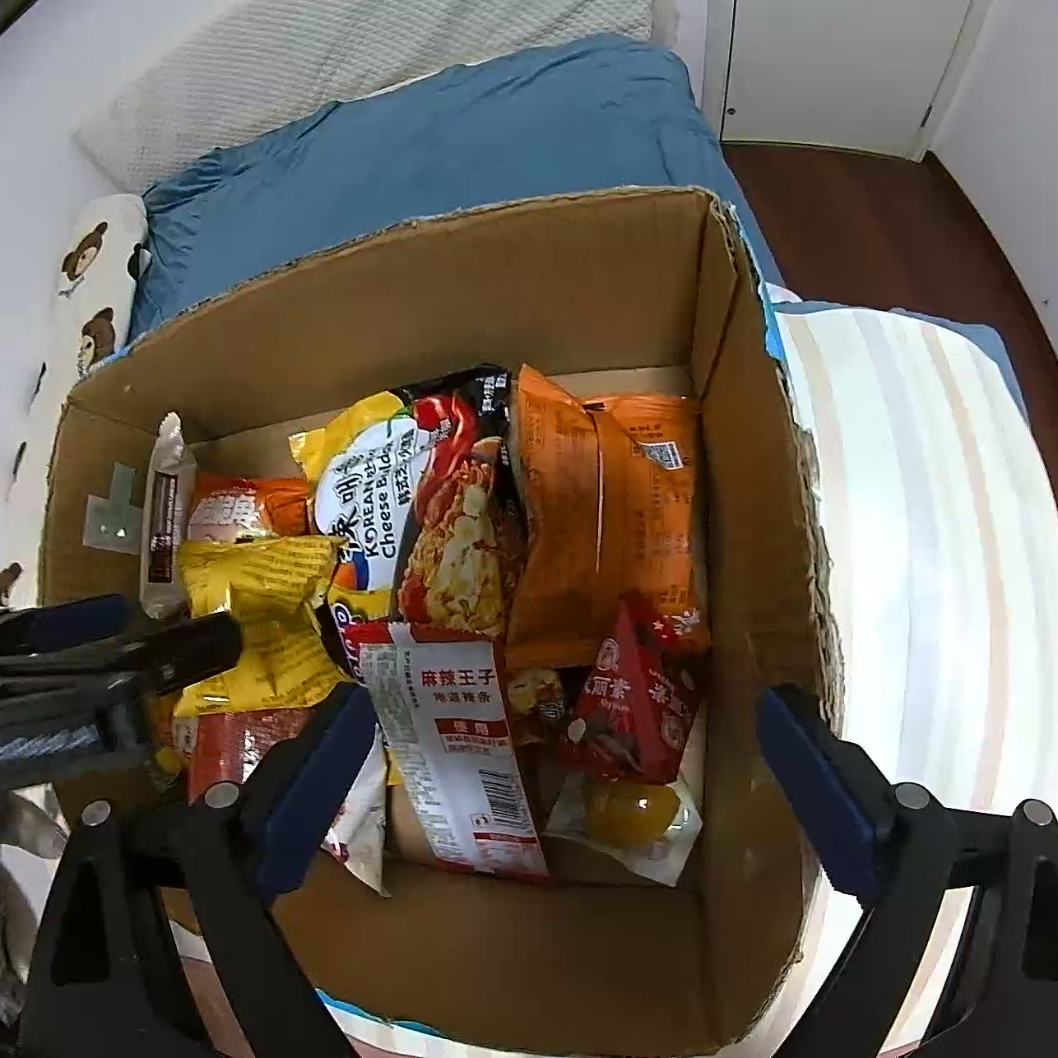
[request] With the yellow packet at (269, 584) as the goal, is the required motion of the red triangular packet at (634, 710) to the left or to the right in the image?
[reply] left
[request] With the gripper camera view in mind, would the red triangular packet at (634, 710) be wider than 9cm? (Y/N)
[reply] N
